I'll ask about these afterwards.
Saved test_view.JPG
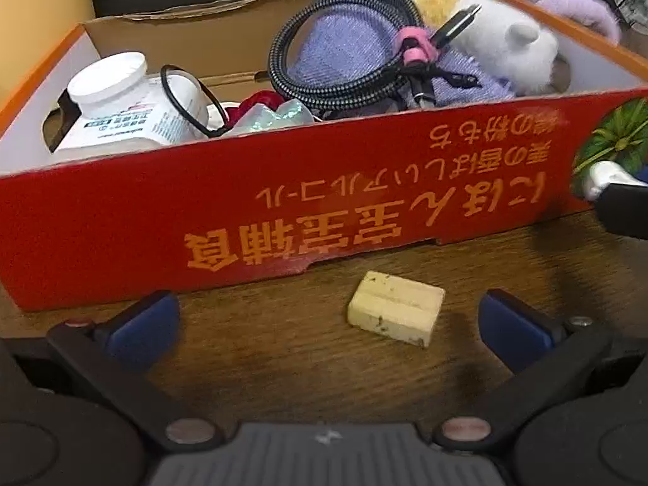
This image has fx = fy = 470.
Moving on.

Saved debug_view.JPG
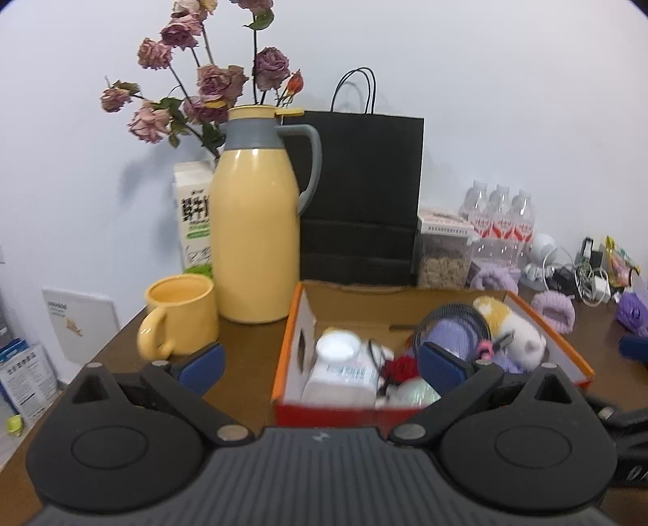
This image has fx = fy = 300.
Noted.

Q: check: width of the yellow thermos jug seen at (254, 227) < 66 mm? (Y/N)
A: N
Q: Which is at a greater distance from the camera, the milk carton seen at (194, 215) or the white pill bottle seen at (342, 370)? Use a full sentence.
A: Between the white pill bottle seen at (342, 370) and the milk carton seen at (194, 215), the one that lies farther from the camera is the milk carton.
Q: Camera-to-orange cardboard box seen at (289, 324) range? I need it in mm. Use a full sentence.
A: From the viewpoint of this photo, the orange cardboard box seen at (289, 324) is 304 mm away.
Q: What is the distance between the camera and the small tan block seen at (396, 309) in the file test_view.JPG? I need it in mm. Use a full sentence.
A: The distance from the camera to the small tan block seen at (396, 309) in the file test_view.JPG is 159 mm.
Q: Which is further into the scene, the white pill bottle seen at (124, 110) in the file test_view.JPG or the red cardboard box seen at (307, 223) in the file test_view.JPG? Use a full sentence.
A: Of the white pill bottle seen at (124, 110) in the file test_view.JPG and the red cardboard box seen at (307, 223) in the file test_view.JPG, the one with the larger depth is the white pill bottle.
